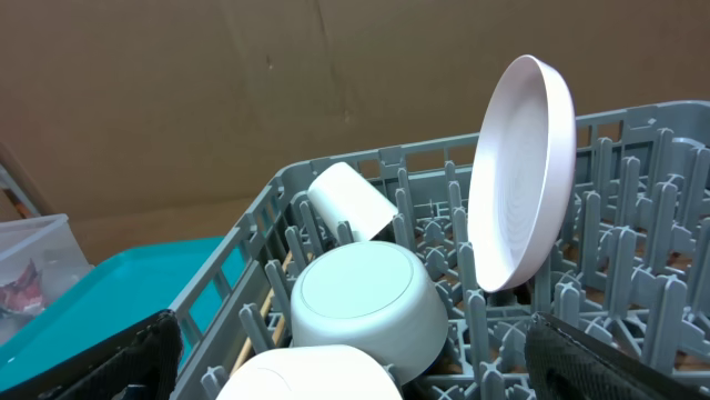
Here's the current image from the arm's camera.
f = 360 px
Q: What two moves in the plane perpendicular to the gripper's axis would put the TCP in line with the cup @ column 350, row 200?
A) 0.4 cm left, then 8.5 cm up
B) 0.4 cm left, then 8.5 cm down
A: B) 0.4 cm left, then 8.5 cm down
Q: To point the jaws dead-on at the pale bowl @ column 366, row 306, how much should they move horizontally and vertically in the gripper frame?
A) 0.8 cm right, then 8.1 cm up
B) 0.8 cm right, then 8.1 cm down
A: B) 0.8 cm right, then 8.1 cm down
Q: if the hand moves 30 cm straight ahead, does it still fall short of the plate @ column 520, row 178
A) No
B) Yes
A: A) No
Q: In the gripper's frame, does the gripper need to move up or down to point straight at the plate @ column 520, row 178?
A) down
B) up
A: A) down
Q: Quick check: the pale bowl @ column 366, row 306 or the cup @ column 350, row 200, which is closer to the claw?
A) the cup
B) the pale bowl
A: B) the pale bowl
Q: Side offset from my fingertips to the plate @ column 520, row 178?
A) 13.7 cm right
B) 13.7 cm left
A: A) 13.7 cm right
